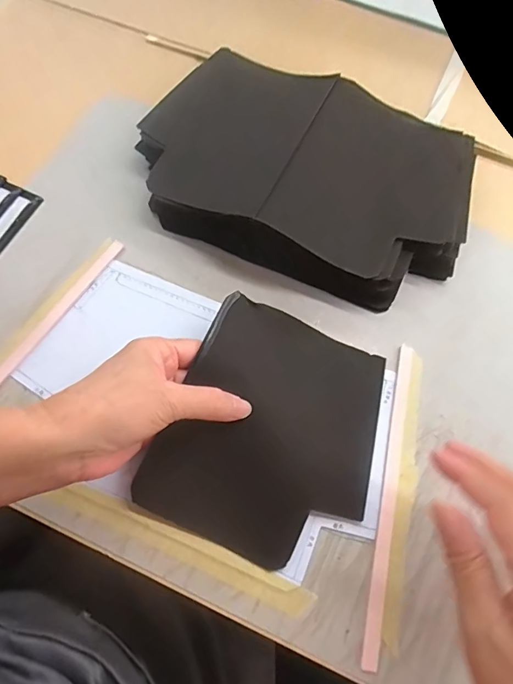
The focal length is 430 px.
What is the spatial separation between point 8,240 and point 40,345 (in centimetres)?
10.9

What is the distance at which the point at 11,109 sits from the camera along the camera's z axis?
524 millimetres

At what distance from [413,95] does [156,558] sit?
48.1 centimetres

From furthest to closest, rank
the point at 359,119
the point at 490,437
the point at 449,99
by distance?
the point at 449,99, the point at 359,119, the point at 490,437

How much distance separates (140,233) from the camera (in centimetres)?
37.8

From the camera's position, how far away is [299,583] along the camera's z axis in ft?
0.937

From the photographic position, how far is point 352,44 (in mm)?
465

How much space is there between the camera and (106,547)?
29.0 cm

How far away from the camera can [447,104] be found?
431 mm

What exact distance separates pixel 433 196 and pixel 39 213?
0.341 metres

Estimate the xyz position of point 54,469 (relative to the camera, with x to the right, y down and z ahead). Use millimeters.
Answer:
(-113, 71, 241)

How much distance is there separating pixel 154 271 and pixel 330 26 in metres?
0.345

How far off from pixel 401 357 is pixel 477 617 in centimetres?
18.3

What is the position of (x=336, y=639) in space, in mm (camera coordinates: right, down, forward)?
(51, 189, 275)

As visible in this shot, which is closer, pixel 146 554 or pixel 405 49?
pixel 146 554

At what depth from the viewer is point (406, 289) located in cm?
36.5

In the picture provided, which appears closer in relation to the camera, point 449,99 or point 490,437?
point 490,437

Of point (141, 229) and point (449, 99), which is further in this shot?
point (449, 99)

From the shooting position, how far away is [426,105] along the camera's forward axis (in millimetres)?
435

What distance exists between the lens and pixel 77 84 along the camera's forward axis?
0.555m

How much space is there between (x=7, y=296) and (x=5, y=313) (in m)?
0.017

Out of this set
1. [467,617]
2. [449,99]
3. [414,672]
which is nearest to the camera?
[467,617]

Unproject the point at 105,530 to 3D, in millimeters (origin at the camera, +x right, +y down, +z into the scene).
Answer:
(-103, 128, 293)
